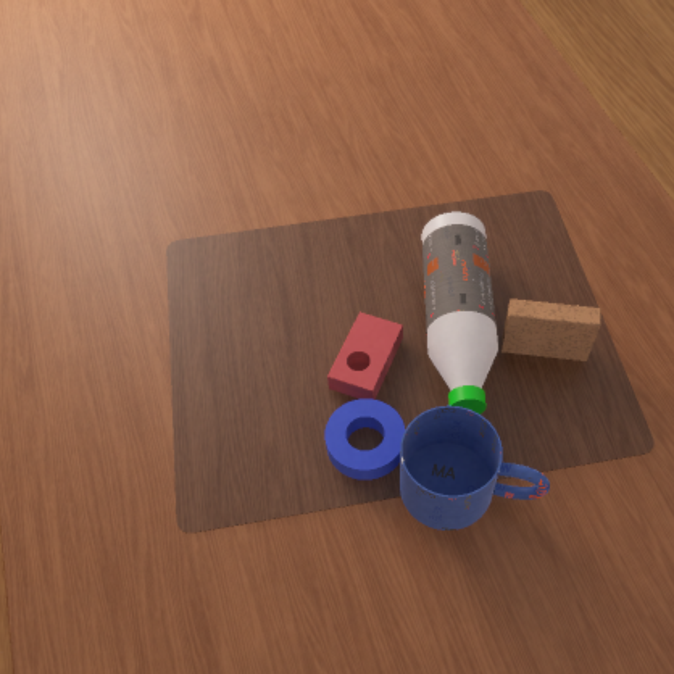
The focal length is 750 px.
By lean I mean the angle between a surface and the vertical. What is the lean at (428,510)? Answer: 0°.
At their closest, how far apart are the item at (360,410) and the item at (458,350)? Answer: 3.9 cm.
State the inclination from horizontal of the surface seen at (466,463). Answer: 0°.
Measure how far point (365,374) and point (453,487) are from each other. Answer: 12.4 cm.
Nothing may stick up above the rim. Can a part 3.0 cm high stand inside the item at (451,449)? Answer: Yes.
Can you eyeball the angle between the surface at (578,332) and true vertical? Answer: 0°.
